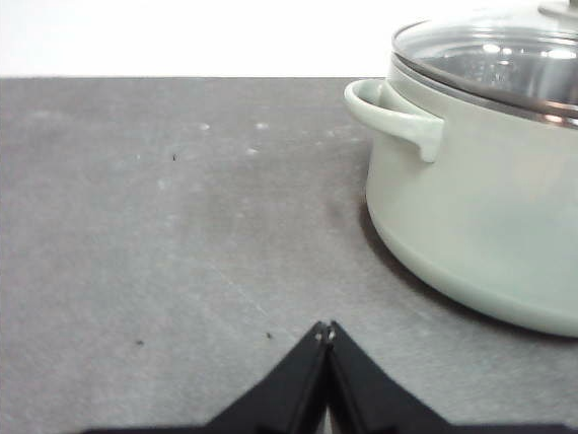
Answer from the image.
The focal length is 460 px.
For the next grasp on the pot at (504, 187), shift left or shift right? Right.
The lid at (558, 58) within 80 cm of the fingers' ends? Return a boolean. True
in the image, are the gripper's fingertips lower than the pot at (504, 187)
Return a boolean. True.
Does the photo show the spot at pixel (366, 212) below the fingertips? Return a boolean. False.
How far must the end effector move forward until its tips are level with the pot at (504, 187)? 110 mm.
